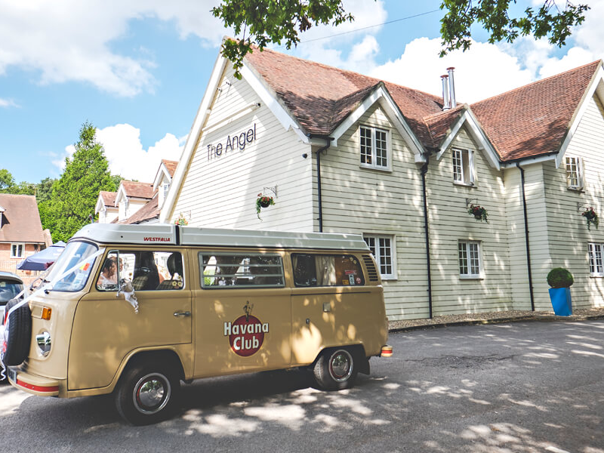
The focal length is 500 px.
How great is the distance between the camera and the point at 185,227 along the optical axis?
625 centimetres

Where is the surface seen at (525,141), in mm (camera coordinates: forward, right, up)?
(19530, 8749, 3321)

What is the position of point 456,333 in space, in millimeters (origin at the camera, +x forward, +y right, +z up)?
(13356, 4134, -2862)

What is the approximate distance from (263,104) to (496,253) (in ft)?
33.9

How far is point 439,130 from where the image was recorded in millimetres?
17898

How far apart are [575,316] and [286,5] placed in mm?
13886

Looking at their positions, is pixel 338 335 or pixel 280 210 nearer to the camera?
pixel 338 335

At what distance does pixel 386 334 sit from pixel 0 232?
43365 mm

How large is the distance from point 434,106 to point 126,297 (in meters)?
19.6

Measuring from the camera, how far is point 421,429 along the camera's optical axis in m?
5.39

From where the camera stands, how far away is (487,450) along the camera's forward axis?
476 centimetres

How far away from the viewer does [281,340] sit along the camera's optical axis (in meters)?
6.72

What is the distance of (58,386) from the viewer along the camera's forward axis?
5.06m

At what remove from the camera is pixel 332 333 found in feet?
23.7

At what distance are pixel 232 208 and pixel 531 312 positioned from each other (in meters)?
11.4

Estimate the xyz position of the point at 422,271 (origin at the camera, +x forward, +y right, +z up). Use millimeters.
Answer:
(16494, 3985, -1488)

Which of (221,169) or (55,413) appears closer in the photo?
(55,413)

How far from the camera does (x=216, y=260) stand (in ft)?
21.0

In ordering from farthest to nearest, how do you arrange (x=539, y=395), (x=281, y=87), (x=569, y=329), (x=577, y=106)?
(x=577, y=106) > (x=281, y=87) > (x=569, y=329) > (x=539, y=395)

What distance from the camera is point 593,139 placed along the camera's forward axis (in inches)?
837

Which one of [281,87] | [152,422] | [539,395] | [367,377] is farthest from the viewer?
[281,87]

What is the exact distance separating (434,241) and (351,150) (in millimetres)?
4489

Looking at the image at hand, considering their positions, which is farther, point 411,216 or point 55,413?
point 411,216
